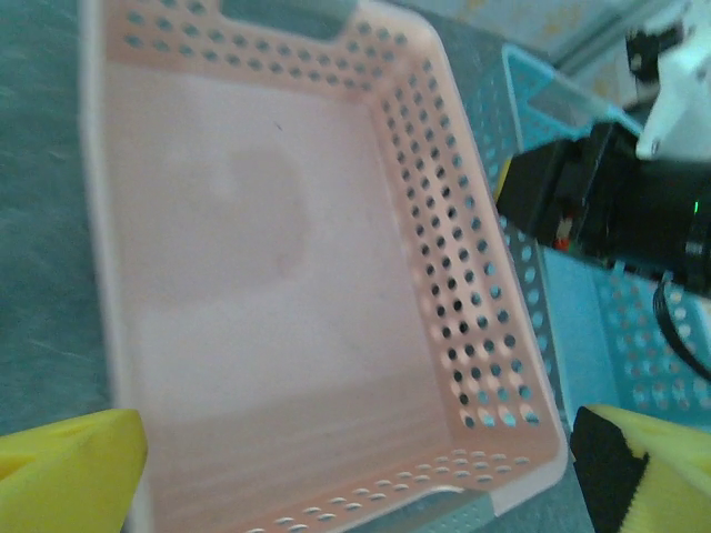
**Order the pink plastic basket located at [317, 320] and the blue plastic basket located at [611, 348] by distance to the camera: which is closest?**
the pink plastic basket

